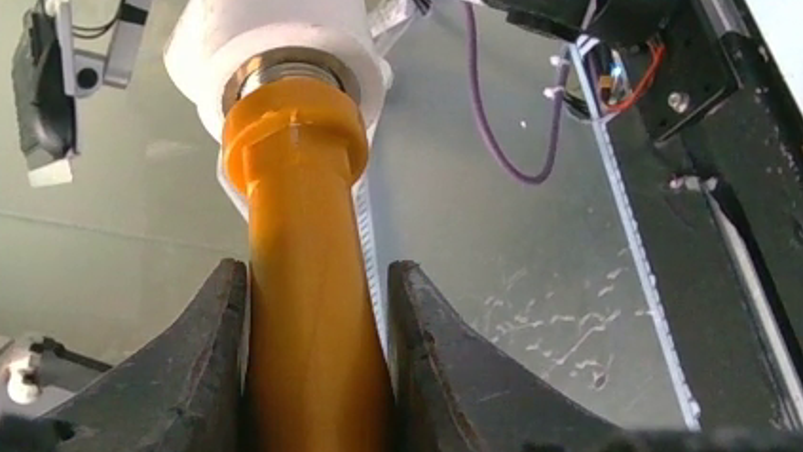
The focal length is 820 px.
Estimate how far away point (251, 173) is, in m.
0.142
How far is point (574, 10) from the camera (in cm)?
52.8
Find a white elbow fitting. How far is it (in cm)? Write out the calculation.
Position in the image: (278, 18)
Opposite edges: (170, 72), (365, 10)
Size in pixels = sqrt((365 - 170)**2 + (72 - 10)**2) = 205 px
Actual size ~ 4.2 cm
Depth = focal length * actual size / size in pixels = 820 * 4.2 / 205 = 16.8 cm
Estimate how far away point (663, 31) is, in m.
0.577
